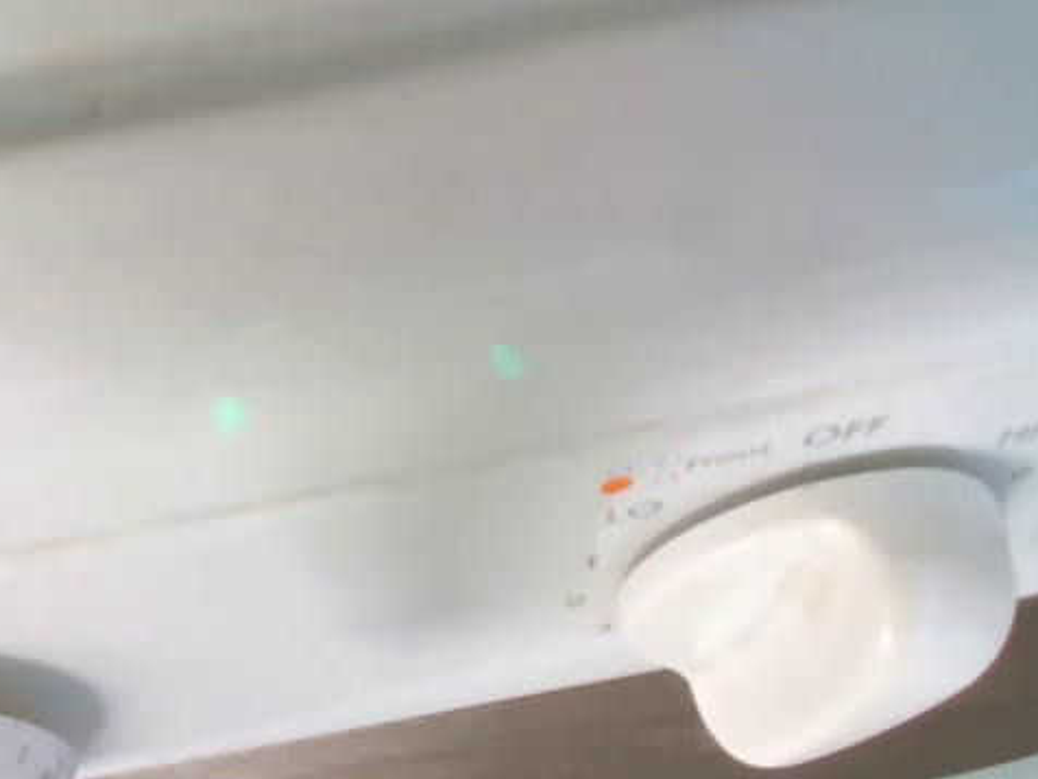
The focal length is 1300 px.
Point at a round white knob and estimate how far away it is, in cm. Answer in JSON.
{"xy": [821, 609], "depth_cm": 15.4}
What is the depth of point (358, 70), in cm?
12.6
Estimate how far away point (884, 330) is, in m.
0.135
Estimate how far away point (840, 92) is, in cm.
11.9
